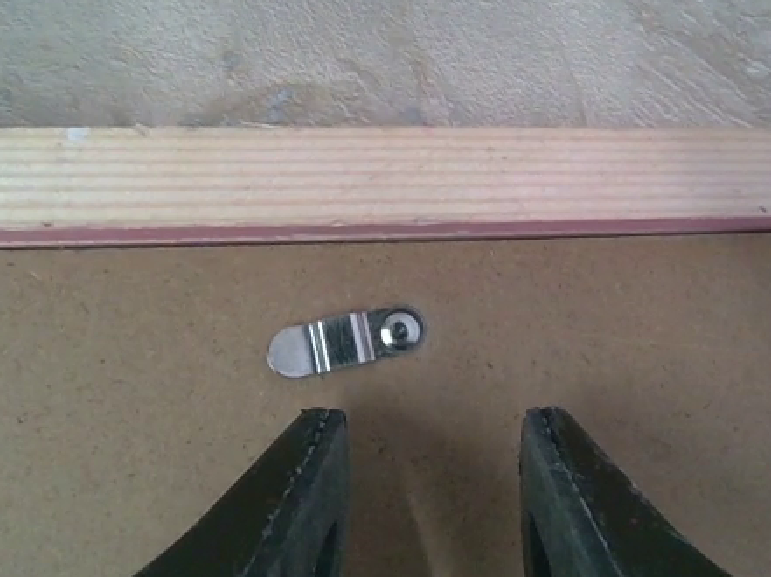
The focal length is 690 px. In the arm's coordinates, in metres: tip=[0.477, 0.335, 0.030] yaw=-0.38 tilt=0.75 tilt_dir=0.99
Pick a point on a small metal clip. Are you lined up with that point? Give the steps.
Small metal clip: at (350, 340)
Going straight down, the gripper lands at: (422, 443)
Offset right in the picture ≈ -0.012 m
Offset up in the picture ≈ 0.016 m
Picture right, in the arm's axes = (cos(yaw), sin(yaw)) = (cos(-0.38), sin(-0.38)) = (0.929, -0.371)
Picture up, in the arm's axes = (-sin(yaw), cos(yaw)) = (0.371, 0.929)
Move = offset right * picture right + offset up * picture up = -0.012 * (0.929, -0.371) + 0.016 * (0.371, 0.929) = (-0.005, 0.019) m
New position = tip + move = (0.477, 0.335) + (-0.005, 0.019) = (0.472, 0.354) m
Distance to move = sqrt((-0.005)^2 + 0.019^2) = 0.01965 m
Lined up (within 0.02 m)? 0.01965 < 0.02, so yes
